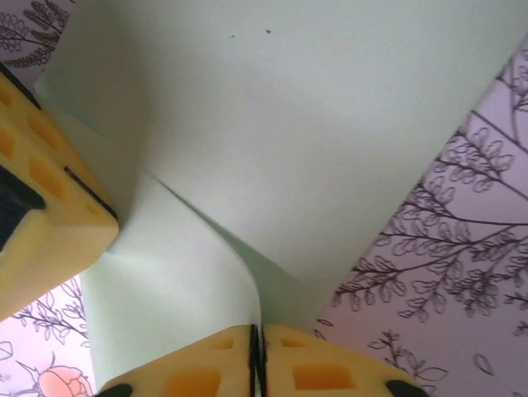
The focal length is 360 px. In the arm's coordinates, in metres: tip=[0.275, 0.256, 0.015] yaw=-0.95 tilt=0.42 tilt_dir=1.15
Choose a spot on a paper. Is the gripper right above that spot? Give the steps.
Paper: at (290, 105)
Going straight down, the gripper lands at: (260, 337)
Gap right in the image ≈ 0.009 m
Gap up in the image ≈ 0.059 m
Image right, in the arm's axes = (cos(yaw), sin(yaw)) = (cos(-0.95), sin(-0.95)) = (0.582, -0.813)
Image up, in the arm's axes = (-sin(yaw), cos(yaw)) = (0.813, 0.582)
Move = gap right × image right + gap up × image up = 0.009 × (0.582, -0.813) + 0.059 × (0.813, 0.582) = (0.053, 0.027) m
New position = tip + move = (0.275, 0.256) + (0.053, 0.027) = (0.328, 0.283) m
Distance to move = √(0.053² + 0.027²) = 0.059 m
Lined up (within 0.02 m)? 0.059 ≥ 0.02, so no
